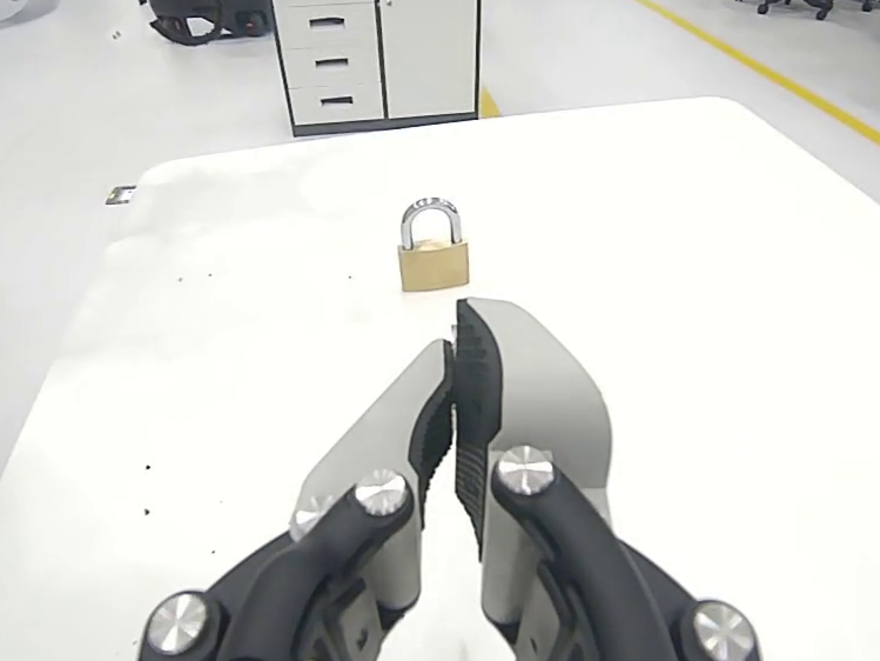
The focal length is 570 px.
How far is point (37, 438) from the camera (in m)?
0.301
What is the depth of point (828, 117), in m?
2.228
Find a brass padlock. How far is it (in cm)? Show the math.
Pixel: (427, 264)
Endpoints: (401, 244), (467, 244)
Apparent span = 467 − 401 = 66 px
Physical span ≈ 4.1 cm
Distance = focal length × physical span / apparent span = 570 × 4.1 / 66 = 35.4 cm
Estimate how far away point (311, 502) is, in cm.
8.8
